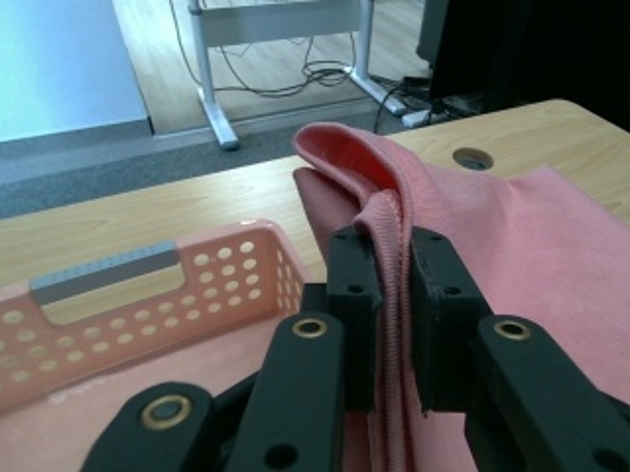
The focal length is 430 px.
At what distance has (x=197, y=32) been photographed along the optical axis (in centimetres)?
165.3

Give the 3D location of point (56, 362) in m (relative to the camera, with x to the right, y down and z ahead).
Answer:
(-0.161, 0.079, 0.278)

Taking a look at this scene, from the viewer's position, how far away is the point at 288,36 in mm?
1836

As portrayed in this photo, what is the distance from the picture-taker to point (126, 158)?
65.10 inches

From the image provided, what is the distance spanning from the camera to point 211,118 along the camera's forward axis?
5.778 ft

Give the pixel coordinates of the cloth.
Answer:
(522, 256)

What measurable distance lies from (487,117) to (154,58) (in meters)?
2.15

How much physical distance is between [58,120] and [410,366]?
1783mm

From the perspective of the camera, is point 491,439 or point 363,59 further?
point 363,59

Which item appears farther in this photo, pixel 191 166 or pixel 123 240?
pixel 191 166

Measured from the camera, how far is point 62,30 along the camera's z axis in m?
1.39

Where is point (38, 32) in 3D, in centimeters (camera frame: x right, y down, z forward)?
(-84.5, -62.6, 137.3)

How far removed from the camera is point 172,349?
0.31 m

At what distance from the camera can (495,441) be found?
0.213 ft

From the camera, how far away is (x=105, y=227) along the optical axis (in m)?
0.41

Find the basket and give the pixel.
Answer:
(109, 295)

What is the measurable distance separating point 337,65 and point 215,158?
986mm

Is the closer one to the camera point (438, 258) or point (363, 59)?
point (438, 258)

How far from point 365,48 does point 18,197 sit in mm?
1527
